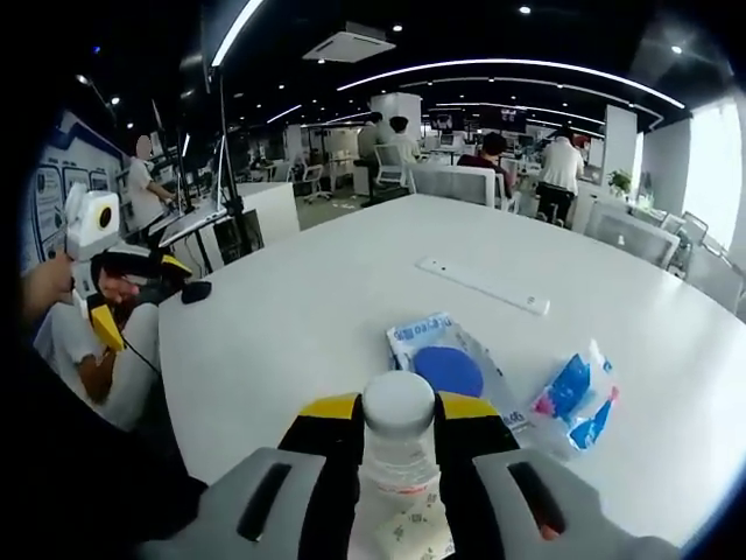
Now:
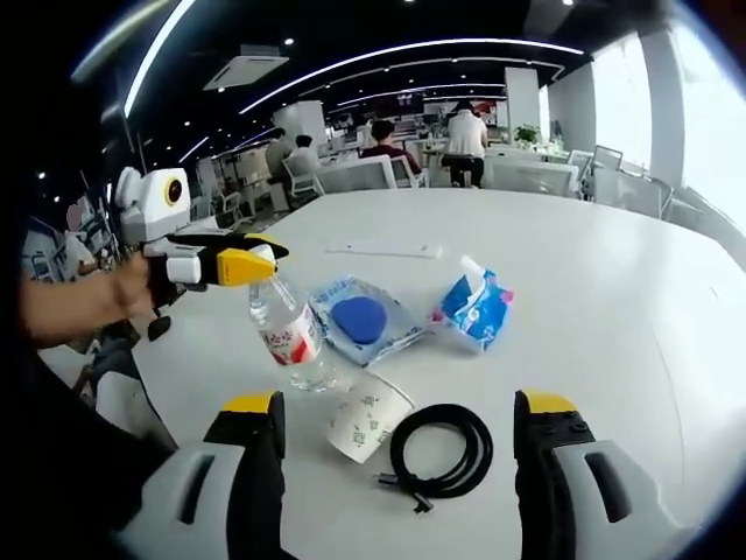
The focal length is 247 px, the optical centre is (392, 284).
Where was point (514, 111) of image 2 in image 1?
[610, 153]
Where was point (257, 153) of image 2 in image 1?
[347, 132]
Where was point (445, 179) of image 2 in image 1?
[534, 207]
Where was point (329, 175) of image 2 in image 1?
[422, 174]
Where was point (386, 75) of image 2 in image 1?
[490, 85]
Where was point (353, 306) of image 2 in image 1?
[444, 358]
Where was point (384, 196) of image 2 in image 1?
[481, 214]
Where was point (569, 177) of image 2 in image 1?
[668, 247]
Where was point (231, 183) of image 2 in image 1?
[316, 155]
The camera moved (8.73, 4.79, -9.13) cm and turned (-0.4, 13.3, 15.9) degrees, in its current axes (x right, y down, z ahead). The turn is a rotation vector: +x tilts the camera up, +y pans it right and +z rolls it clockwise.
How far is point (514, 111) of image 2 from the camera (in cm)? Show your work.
Match in image 1: (610, 153)
Lens distortion: too large to triangulate
Depth ≈ 332.9 cm
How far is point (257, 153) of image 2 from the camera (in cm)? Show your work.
Match in image 1: (347, 132)
Lens distortion: too large to triangulate
Depth ≈ 425.6 cm
